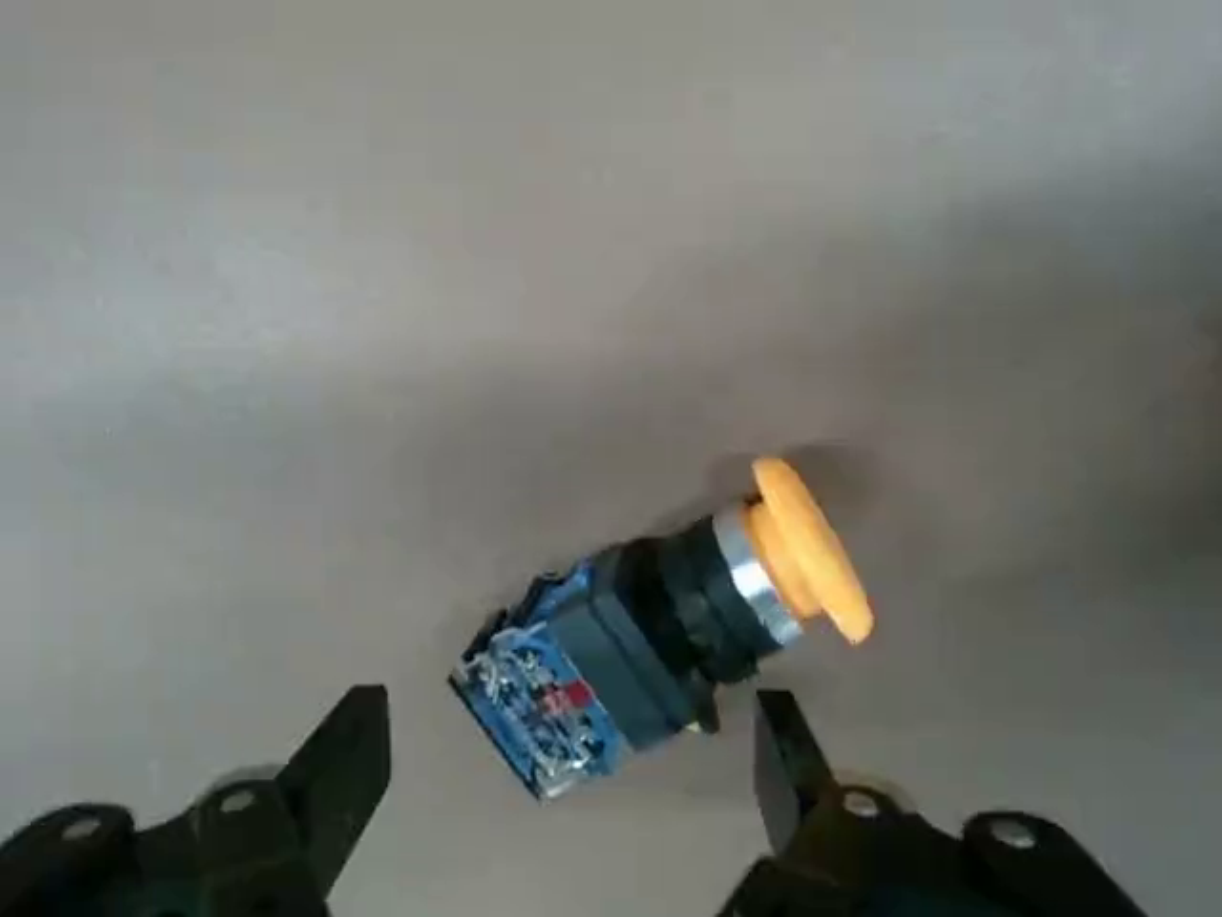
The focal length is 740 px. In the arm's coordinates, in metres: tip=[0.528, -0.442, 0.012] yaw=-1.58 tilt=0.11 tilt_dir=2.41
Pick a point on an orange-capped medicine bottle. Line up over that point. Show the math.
Orange-capped medicine bottle: pixel (640, 640)
Spot straight below the gripper: (574, 709)
Gap right in the image ≈ 0.015 m
Gap up in the image ≈ 0.022 m
Image right, in the arm's axes = (cos(yaw), sin(yaw)) = (cos(-1.58), sin(-1.58)) = (-0.009, -1.000)
Image up, in the arm's axes = (-sin(yaw), cos(yaw)) = (1.000, -0.009)
Move = gap right × image right + gap up × image up = 0.015 × (-0.009, -1.000) + 0.022 × (1.000, -0.009) = (0.022, -0.015) m
Target = tip + move = (0.528, -0.442) + (0.022, -0.015) = (0.550, -0.457) m
Length of the move = √(0.022² + (-0.015)²) = 0.027 m
Lined up already (within 0.02 m)? 0.027 ≥ 0.02, so no
